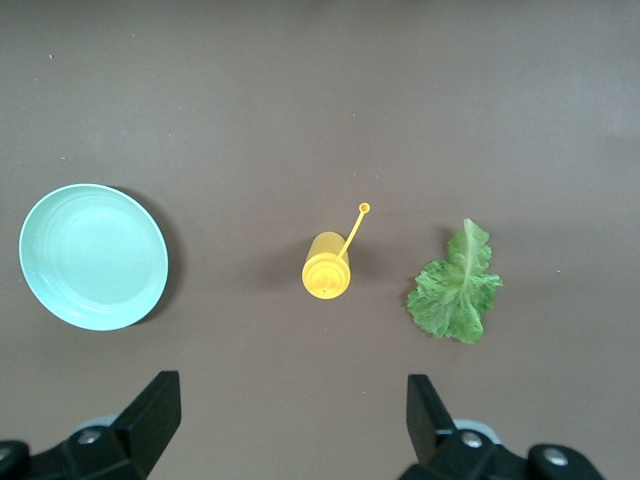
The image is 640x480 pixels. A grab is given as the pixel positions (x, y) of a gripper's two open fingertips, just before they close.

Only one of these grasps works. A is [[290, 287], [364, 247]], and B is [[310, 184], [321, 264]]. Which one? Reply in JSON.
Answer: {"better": "A", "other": "finger_hits_object"}

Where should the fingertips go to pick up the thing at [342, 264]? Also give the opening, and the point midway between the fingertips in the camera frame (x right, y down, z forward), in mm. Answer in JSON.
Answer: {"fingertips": [[321, 240], [340, 297]], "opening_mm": 64, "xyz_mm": [9, 28, 399]}

